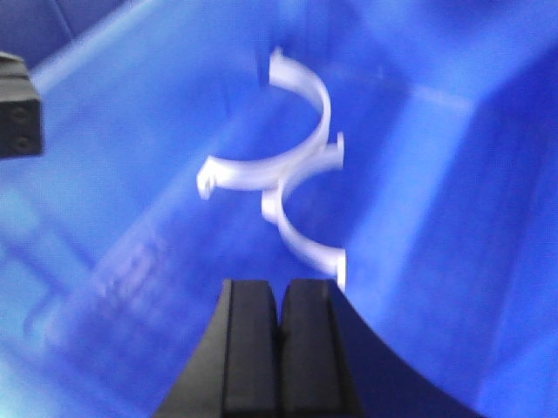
**How much deeper does the point at [358, 22] sit in the image than the point at [88, 240], in millimeters?**
116 millimetres

**camera distance: the point at [14, 178] less than the point at [247, 322]? Write 1 for yes and 0 for no.**
0

**Please tell me the depth of the point at [245, 148] as seen from the camera. Give it in millimeters.**
435 millimetres

**Camera distance of the point at [156, 386], in millimeters?**
298 millimetres

**Camera distance of the point at [49, 221], in millimeters?**
297 millimetres

**Work out how far the point at [245, 148] is from the point at [14, 178]. Give it in millimeters.**
218 millimetres

